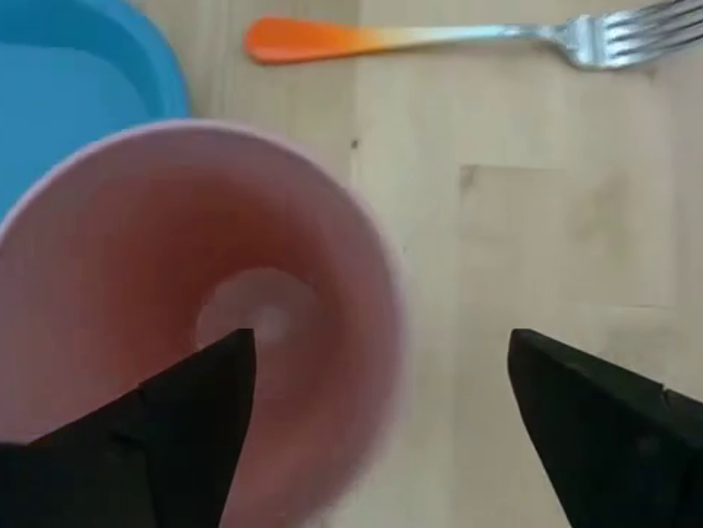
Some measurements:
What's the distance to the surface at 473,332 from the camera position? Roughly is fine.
~187mm
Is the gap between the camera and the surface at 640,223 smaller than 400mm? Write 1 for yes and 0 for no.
1
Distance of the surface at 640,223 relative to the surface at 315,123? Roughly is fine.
~139mm
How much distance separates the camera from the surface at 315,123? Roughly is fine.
~198mm
